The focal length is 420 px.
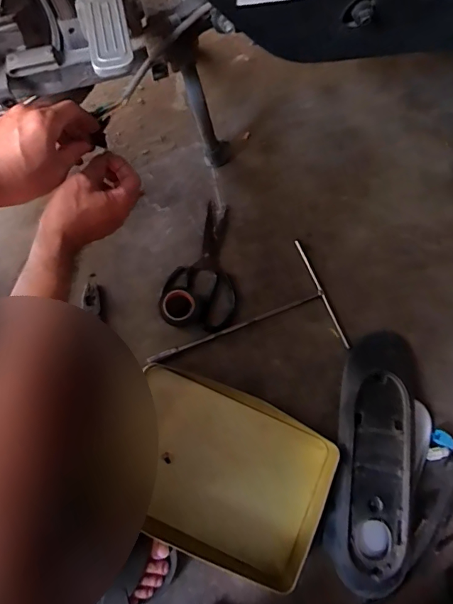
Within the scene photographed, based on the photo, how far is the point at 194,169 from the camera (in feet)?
2.464

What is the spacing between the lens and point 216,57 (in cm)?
82.3

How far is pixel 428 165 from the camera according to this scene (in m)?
0.797

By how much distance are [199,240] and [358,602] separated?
0.596m

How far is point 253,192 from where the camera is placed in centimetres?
75.8

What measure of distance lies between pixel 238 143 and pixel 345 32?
271 mm

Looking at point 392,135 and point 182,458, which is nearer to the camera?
point 182,458

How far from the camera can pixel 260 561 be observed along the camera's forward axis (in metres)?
0.573

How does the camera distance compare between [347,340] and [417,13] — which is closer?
[417,13]

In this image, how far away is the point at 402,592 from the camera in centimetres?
62.8

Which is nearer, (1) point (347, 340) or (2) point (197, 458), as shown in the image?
(2) point (197, 458)

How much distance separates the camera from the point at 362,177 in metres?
0.788

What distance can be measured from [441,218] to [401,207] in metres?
0.071

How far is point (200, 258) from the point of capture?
70.8cm

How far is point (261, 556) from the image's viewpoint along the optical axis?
0.576m

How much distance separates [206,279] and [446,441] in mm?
453

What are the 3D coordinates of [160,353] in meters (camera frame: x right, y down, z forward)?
(-0.105, 0.081, 0.656)

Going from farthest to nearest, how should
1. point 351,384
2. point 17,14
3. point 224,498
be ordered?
point 351,384, point 224,498, point 17,14

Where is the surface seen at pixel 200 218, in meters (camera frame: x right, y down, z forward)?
(-0.046, -0.144, 0.726)

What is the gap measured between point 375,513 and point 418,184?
561 millimetres

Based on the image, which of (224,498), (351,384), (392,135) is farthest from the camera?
(392,135)

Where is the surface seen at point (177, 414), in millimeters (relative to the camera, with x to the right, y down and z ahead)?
(-77, 174, 643)

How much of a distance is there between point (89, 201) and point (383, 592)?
65.7 centimetres
